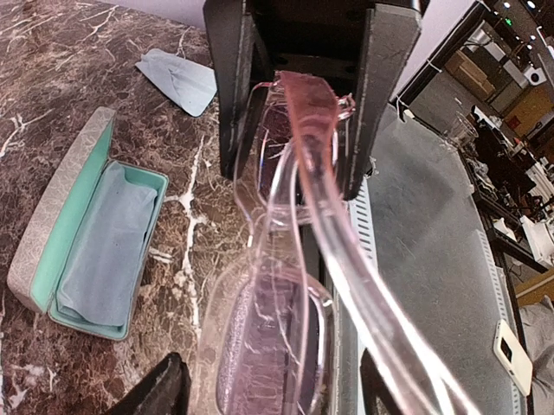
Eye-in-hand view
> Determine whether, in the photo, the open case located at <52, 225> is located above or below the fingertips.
above
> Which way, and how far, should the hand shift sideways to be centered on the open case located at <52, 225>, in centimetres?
13.1cm left
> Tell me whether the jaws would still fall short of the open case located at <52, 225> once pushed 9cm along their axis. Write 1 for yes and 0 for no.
0
